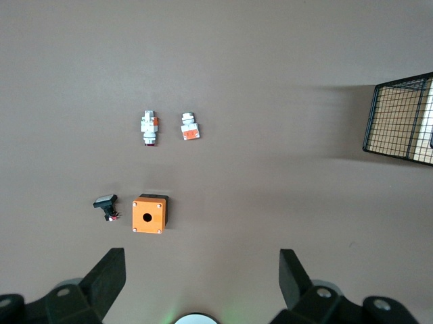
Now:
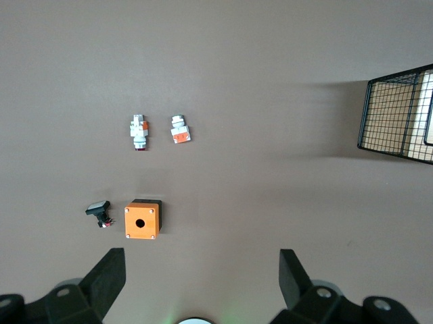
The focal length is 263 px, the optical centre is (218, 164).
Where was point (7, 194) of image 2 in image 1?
[16, 185]
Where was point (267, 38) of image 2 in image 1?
[278, 40]
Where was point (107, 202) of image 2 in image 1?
[115, 196]
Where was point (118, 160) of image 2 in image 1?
[127, 155]
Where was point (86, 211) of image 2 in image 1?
[94, 204]
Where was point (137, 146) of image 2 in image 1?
[146, 142]
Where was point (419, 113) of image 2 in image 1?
[425, 118]
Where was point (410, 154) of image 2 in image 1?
[416, 158]
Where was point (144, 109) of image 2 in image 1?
[155, 105]
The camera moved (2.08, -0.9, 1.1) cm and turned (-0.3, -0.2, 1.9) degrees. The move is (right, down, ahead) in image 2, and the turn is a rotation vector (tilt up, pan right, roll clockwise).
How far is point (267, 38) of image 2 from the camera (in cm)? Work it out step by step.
Match in image 1: (278, 40)
Lens distortion: small
Without the rotation = (278, 40) rotated by (0.3, 0.2, -1.9) degrees = (275, 36)
Shift in x = 275 - 267 = 8 px, too small to triangulate
Depth by eye ≈ 58.7 cm
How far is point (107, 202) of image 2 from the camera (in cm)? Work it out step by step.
Match in image 1: (115, 196)
Lens distortion: small
Without the rotation = (115, 196) rotated by (0.3, 0.2, -1.9) degrees = (117, 198)
Shift in x = 117 - 107 = 10 px
Pixels from centre = 117 - 218 = -101 px
Depth = (focal length * move right - pixels from centre * move ahead) / shift = (263 * 2.08 - (-101) * 1.1) / 10 = (547.04 - (-111.1)) / 10 = 658.14 / 10 = 65.8 cm
